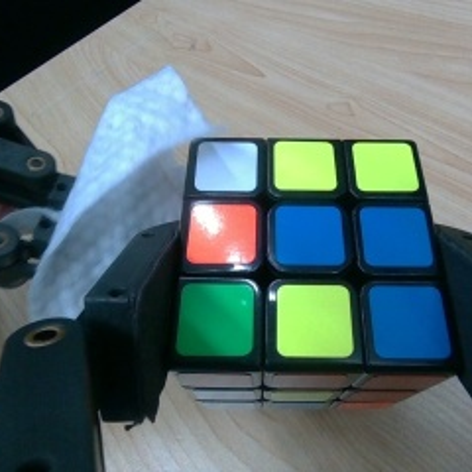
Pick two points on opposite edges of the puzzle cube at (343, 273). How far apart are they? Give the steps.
Actual span ≈ 4.7 cm
Edges: (183, 273), (441, 273)
Apparent span = 441 − 183 = 258 px
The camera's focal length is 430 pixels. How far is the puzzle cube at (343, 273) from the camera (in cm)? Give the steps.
Distance from the camera = focal length × actual span / apparent span = 430 × 4.7 / 258 = 7.8 cm
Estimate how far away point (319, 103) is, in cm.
27.7
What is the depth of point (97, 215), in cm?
10.0
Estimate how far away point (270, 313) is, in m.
0.07
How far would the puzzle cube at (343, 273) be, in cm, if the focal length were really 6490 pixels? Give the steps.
Distance from the camera = focal length × actual span / apparent span = 6490 × 4.7 / 258 = 118.2 cm
